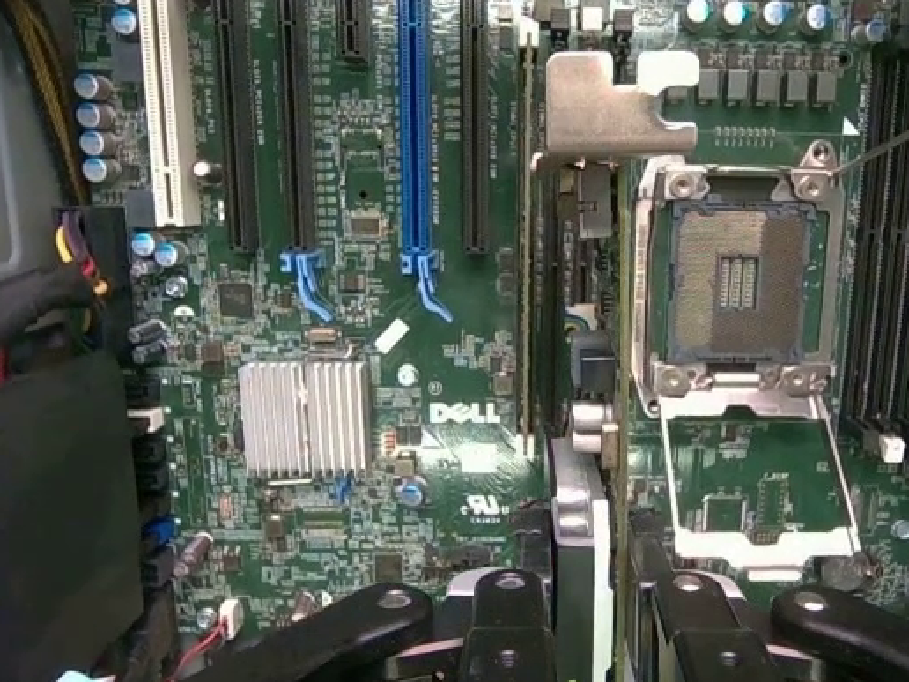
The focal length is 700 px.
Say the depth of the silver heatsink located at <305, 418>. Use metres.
0.254m

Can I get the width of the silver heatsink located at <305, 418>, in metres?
0.046m

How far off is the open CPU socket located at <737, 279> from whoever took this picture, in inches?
10.0in

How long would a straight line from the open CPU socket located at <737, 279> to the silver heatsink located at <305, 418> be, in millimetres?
166mm

